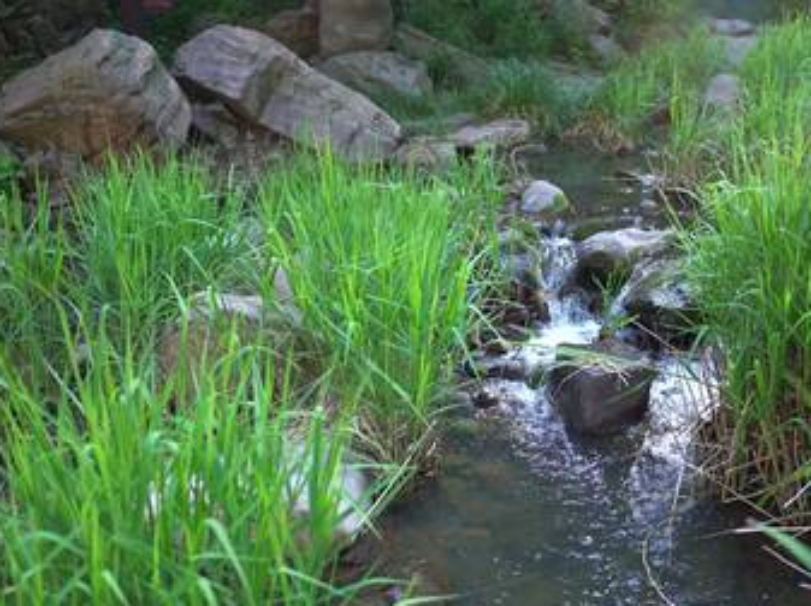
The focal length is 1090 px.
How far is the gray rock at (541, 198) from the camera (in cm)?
700.0
